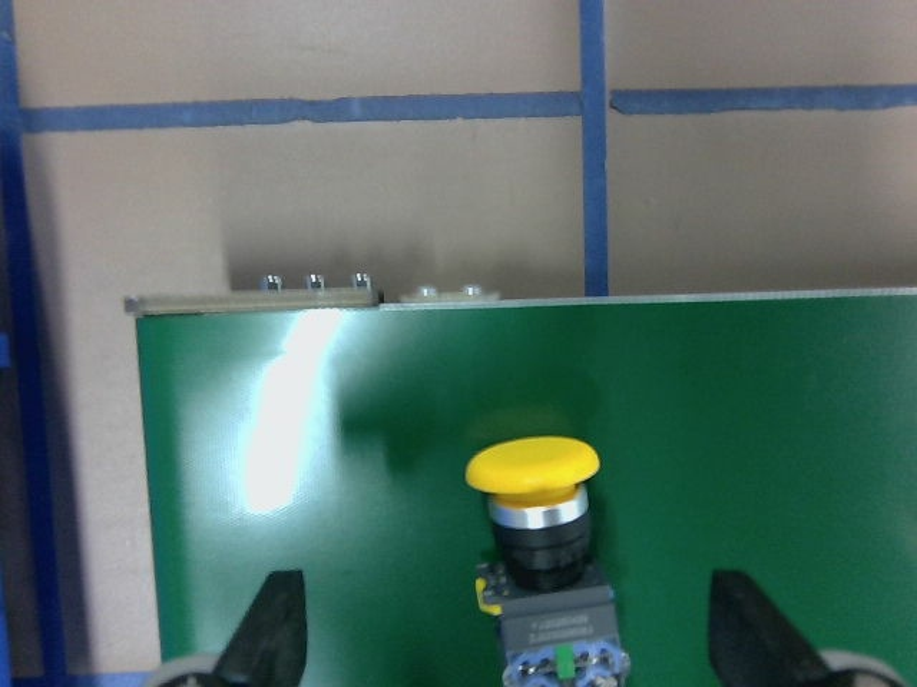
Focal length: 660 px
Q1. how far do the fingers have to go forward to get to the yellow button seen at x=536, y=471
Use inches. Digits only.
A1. 1.9

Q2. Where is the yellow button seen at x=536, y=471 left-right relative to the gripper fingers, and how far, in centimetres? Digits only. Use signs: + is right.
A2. +1.0

